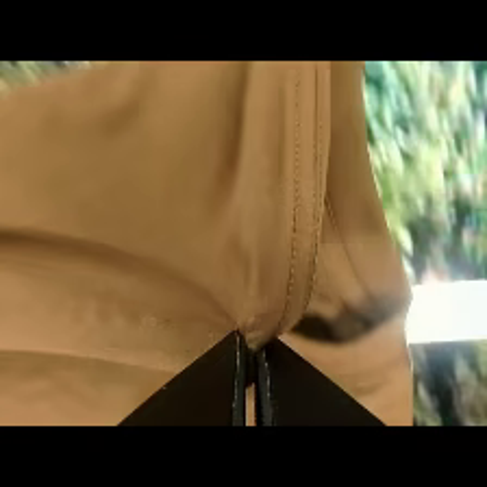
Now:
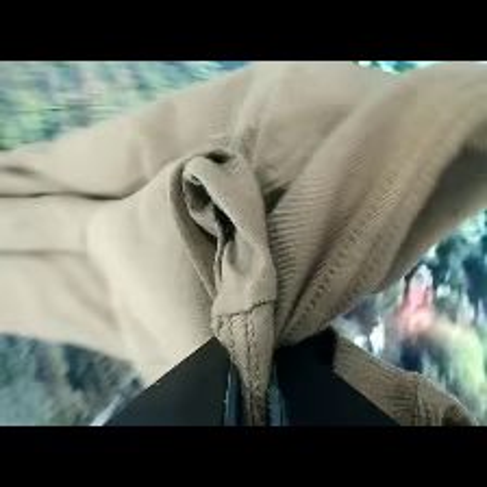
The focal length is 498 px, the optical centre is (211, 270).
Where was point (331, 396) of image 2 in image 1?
on the gripper
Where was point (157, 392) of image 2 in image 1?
on the gripper
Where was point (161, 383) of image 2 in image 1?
on the gripper
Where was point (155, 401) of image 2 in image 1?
on the gripper
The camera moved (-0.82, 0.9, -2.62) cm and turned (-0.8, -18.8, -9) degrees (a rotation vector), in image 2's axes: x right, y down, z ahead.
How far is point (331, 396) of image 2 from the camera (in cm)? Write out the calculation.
In image 1: it moves with the camera, so can't triangulate
Depth ≈ 11.1 cm
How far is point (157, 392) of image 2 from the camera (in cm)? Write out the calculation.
In image 1: it moves with the camera, so can't triangulate
Depth ≈ 11.3 cm
